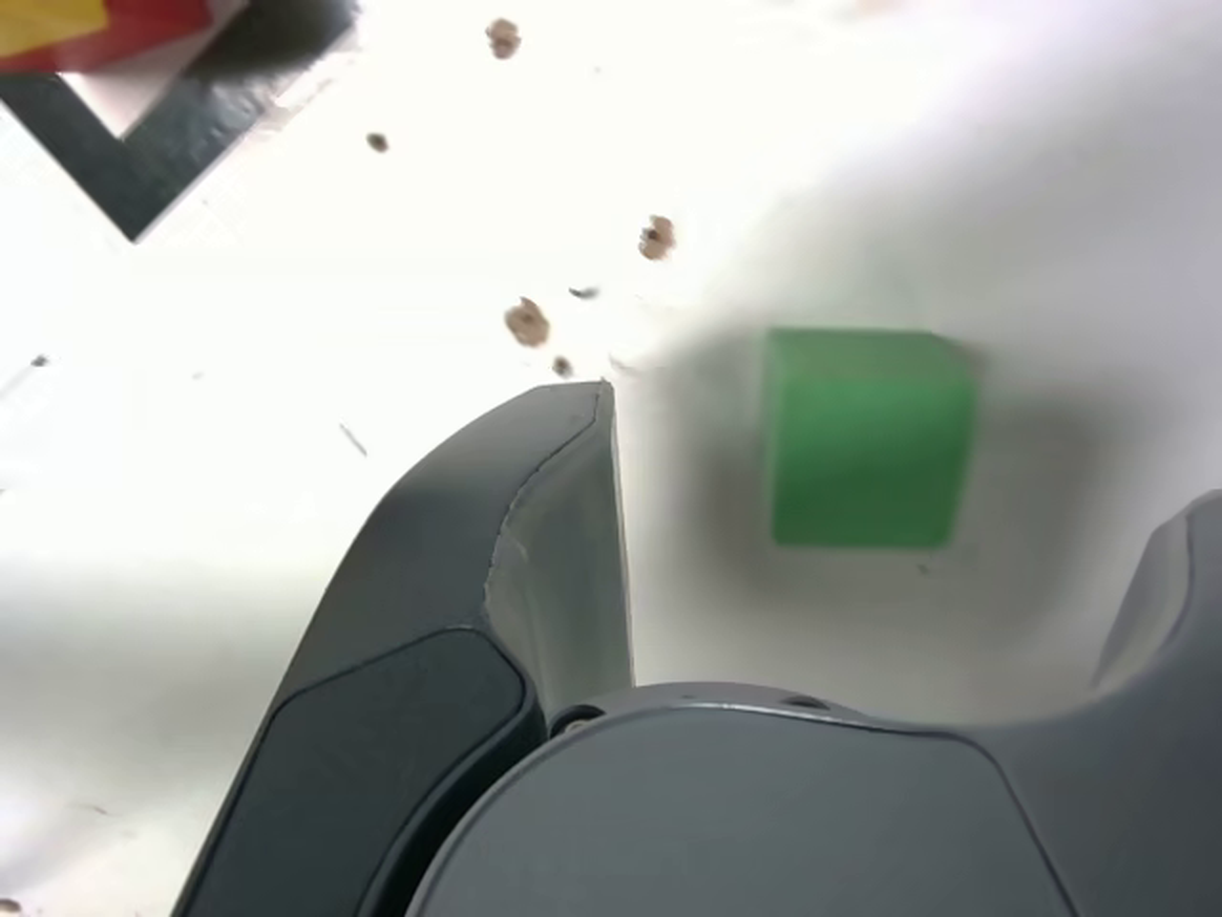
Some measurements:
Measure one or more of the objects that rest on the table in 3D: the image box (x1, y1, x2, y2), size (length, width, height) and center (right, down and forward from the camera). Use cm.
green cube: [766, 329, 976, 548], [4.2, 3.8, 4.4], [5.6, -0.8, 17.5] cm

